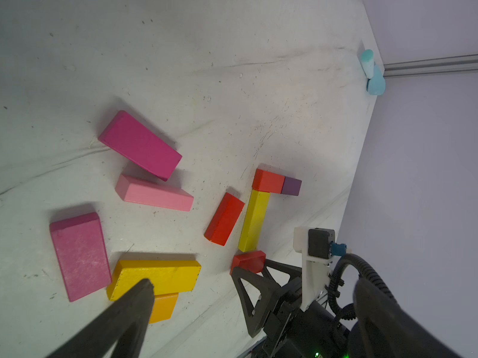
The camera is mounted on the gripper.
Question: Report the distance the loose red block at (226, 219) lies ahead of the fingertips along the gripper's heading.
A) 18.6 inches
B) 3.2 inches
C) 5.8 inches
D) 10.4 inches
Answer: C) 5.8 inches

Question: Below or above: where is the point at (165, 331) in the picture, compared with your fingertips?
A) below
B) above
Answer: A) below

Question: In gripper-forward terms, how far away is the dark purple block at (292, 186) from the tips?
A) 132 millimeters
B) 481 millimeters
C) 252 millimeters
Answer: C) 252 millimeters

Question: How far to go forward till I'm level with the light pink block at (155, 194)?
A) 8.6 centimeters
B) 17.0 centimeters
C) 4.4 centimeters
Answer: A) 8.6 centimeters

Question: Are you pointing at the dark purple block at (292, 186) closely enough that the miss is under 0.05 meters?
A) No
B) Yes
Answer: A) No

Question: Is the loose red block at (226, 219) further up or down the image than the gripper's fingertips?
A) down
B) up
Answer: B) up

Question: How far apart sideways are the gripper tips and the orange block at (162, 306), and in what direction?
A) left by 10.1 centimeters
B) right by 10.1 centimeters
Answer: A) left by 10.1 centimeters

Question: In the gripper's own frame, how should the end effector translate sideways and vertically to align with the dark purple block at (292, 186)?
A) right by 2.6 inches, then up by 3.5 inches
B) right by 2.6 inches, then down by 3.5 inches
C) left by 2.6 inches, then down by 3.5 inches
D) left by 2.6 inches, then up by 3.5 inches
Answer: B) right by 2.6 inches, then down by 3.5 inches

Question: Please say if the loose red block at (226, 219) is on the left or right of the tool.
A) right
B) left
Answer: B) left

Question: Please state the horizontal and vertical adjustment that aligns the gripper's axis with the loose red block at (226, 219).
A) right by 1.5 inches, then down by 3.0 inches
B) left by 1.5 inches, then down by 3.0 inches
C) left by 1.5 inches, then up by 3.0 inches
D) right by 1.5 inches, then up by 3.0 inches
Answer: B) left by 1.5 inches, then down by 3.0 inches

